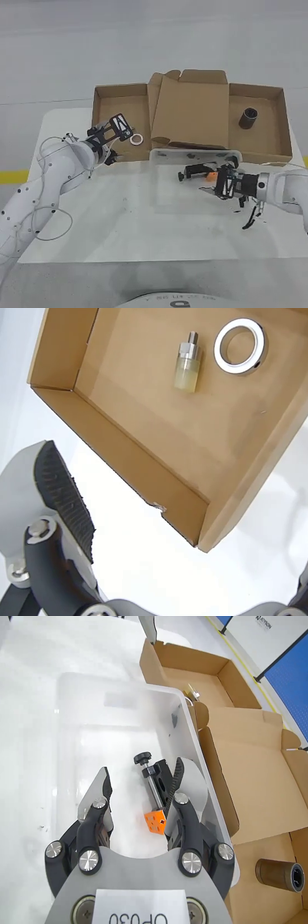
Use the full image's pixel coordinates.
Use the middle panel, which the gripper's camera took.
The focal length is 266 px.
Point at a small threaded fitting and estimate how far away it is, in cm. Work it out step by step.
Location: (189, 364)
Endpoints: (183, 390), (193, 331)
Size in the image = sqrt((193 - 183)^2 + (390 - 331)^2) = 60 px
Real size ≈ 6.1 cm
Distance from the camera = focal length * real size / size in the image = 266 * 6.1 / 60 = 27.0 cm
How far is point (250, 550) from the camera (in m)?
0.27
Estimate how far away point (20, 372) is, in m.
1.61
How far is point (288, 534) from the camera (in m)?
0.25
